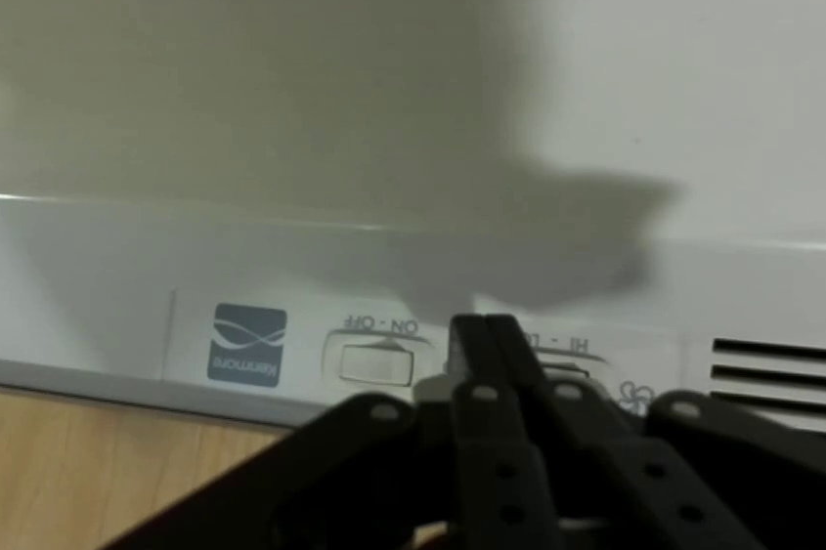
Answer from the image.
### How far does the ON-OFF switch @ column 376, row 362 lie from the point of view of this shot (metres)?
The ON-OFF switch @ column 376, row 362 sits about 0.200 m away.

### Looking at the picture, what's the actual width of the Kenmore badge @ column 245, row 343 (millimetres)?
It measures about 23 mm.

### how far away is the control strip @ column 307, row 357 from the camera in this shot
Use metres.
Close to 0.206 m.

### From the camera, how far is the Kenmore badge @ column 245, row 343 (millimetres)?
About 211 mm from the camera.

